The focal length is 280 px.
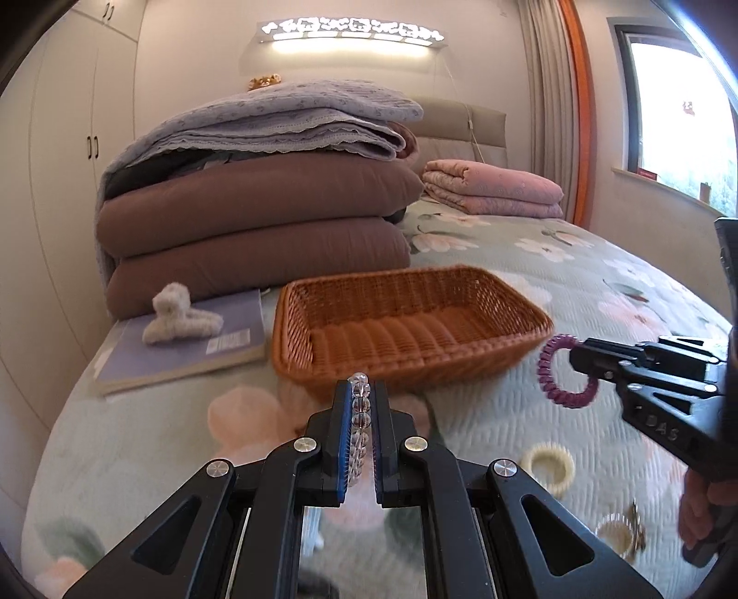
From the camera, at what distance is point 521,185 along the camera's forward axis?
1029mm

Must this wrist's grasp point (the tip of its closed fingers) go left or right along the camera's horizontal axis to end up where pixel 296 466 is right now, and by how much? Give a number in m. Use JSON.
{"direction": "left", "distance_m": 0.017}

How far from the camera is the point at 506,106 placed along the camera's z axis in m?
1.494

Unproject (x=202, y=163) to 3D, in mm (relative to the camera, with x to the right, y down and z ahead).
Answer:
(-319, -300, 438)

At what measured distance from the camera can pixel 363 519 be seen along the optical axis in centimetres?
16.7

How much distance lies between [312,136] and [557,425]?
0.585 meters

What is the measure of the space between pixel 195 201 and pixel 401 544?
51.3 centimetres

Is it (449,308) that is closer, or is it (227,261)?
(449,308)

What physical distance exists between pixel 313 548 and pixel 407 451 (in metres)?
0.153

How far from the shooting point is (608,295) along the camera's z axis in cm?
45.4

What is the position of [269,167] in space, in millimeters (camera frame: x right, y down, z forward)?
(-162, -254, 426)

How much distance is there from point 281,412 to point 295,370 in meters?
0.073

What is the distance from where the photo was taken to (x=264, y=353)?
32.4 cm

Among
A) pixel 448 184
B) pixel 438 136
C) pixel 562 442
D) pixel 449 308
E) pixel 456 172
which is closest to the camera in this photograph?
pixel 562 442

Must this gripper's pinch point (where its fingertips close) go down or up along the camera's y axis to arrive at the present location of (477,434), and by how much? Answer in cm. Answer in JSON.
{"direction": "down", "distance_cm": 7.3}

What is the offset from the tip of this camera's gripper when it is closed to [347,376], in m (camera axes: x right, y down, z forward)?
(-0.012, 0.011, 0.079)

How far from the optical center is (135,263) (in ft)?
1.297

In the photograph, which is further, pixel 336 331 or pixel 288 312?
pixel 336 331

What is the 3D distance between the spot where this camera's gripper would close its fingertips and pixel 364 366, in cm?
9.1

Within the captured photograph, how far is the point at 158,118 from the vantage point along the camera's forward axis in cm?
109.3

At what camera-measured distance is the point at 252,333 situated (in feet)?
1.133

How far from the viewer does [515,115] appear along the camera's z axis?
153.6 cm

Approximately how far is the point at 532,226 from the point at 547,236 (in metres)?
0.128

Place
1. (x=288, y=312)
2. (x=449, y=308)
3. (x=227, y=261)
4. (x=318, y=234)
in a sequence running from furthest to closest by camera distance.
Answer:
1. (x=318, y=234)
2. (x=227, y=261)
3. (x=449, y=308)
4. (x=288, y=312)

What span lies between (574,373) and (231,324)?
1.500ft

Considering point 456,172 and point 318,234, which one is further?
point 456,172

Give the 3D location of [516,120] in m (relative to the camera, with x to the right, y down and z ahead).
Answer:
(1.164, -1.480, 1.561)
